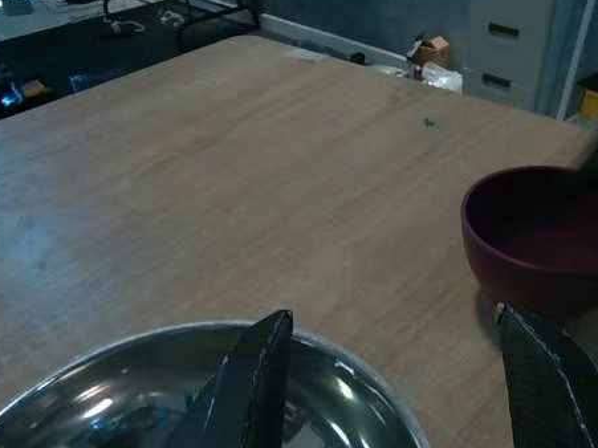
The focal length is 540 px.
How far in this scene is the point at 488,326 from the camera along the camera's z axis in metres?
0.306

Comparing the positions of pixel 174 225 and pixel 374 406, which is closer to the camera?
pixel 374 406

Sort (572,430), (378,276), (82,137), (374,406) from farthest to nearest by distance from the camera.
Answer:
(82,137) > (378,276) > (374,406) > (572,430)

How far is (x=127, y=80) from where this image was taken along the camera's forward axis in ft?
2.205

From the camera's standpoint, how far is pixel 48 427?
0.221 metres

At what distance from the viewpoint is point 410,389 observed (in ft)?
0.913

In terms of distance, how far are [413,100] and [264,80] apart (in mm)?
179

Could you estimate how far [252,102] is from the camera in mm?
589

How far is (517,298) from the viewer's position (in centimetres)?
27.1

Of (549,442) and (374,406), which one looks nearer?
(549,442)

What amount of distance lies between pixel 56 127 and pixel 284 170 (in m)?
0.263

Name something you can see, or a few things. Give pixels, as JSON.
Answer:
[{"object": "dark red bowl", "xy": [556, 225]}]

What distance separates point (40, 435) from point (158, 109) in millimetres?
430

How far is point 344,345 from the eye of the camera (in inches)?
12.07

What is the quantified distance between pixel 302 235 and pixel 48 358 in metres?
0.179

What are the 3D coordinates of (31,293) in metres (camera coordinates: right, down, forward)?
(-0.177, 0.047, 0.373)

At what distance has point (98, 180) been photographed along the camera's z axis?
48.5 cm

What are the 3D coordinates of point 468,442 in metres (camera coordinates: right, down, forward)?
(0.083, 0.107, 0.251)
